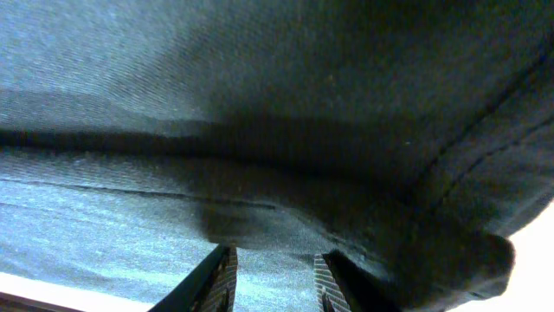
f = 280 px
Prompt: Robot, how far are your fingertips from the black cloth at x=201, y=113? Answer in a sentence.
Response: The distance separating the black cloth from the fingertips is 5.5 cm.

